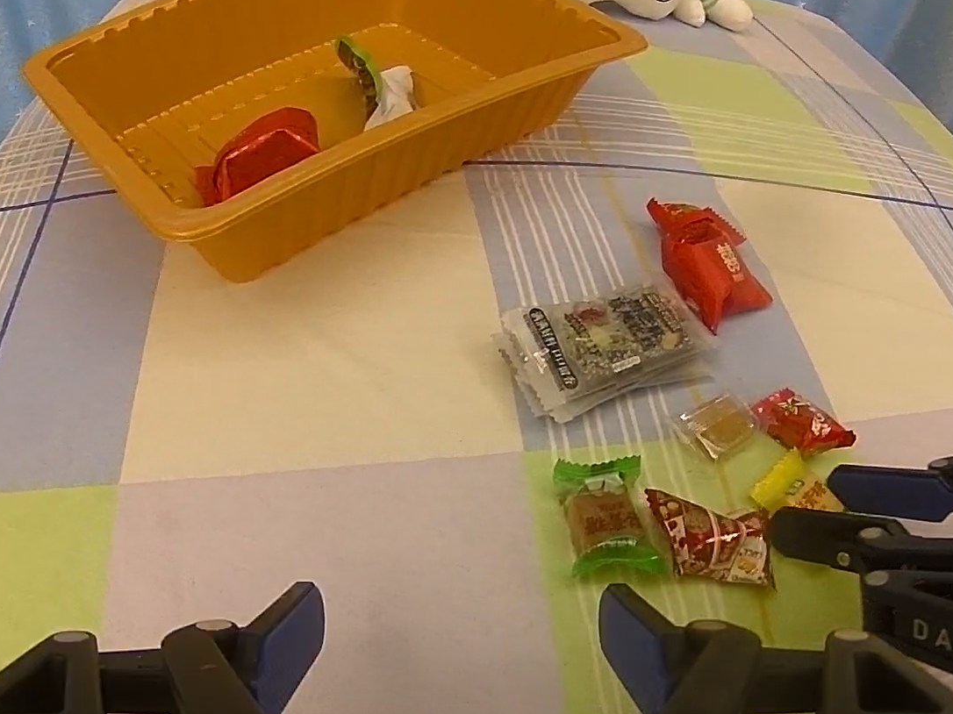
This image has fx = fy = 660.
**Question:** What's the straight distance from the red patterned candy at pixel column 712, row 539 over to the small red candy at pixel column 800, row 421, in inches? Tell me briefly.
**Answer:** 2.8 inches

**Question:** What's the straight distance from the large red packet at pixel column 707, row 267 over to the red foil sweet at pixel column 266, row 147, in inches? Tell me briefly.
**Answer:** 7.9 inches

**Question:** What's the straight distance from the green-and-white wrapped sweet at pixel column 380, row 86 over to the checked tablecloth at pixel column 323, row 371, in inches? Tell me briefly.
**Answer:** 6.5 inches

**Question:** What's the straight distance from the green-wrapped candy at pixel column 603, row 520 over to the grey sesame bar pack at pixel column 598, row 342, in inches? Tell me briefly.
**Answer:** 2.7 inches

**Question:** The grey sesame bar pack at pixel column 598, row 342: how wide, in inches? Tell me briefly.
**Answer:** Roughly 1.5 inches.

